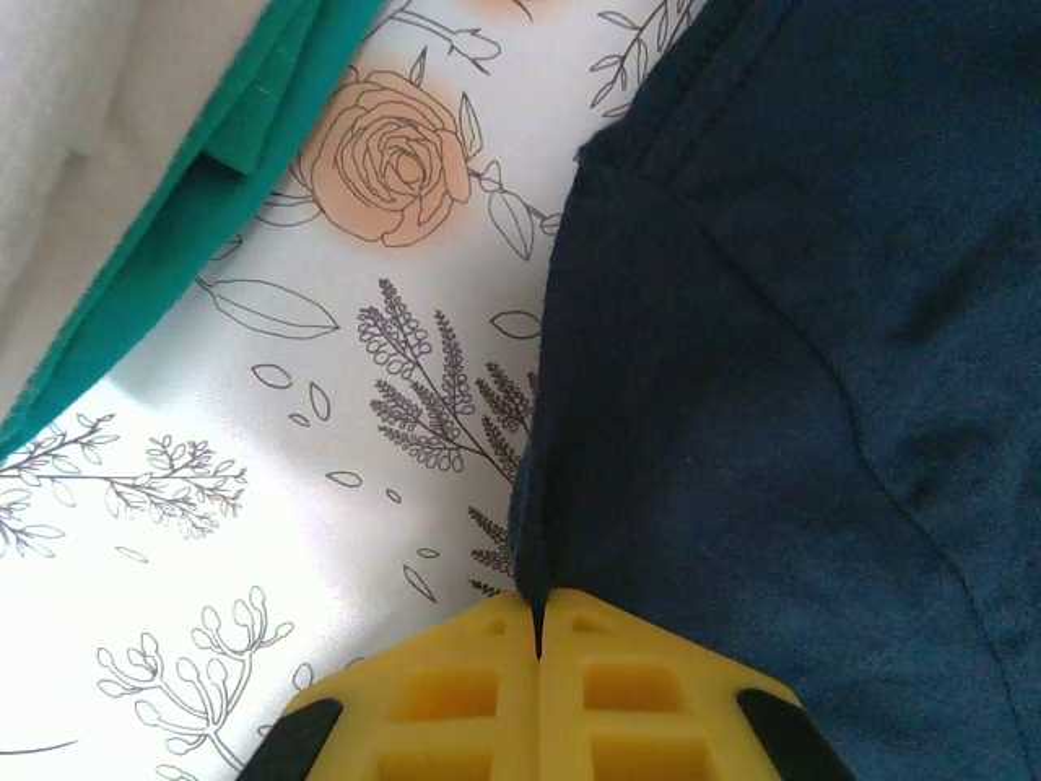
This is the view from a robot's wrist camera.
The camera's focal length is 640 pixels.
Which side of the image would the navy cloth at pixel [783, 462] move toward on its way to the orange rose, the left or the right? Left.
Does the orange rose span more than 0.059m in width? No.
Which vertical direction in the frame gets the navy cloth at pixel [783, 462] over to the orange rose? Up.
